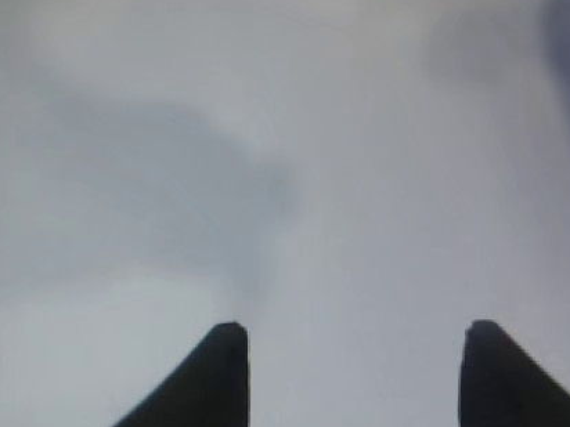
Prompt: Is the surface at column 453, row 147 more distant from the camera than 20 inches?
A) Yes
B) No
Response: B

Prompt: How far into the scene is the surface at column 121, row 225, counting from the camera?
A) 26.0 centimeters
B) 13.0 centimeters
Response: A

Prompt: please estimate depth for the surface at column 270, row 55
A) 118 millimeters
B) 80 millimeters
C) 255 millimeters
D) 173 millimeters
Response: C

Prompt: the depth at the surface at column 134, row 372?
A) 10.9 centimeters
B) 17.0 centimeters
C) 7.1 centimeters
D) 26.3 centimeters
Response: D

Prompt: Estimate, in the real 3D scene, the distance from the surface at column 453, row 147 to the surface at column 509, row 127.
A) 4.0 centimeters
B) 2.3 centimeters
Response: B

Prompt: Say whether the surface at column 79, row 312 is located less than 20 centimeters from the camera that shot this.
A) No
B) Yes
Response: A

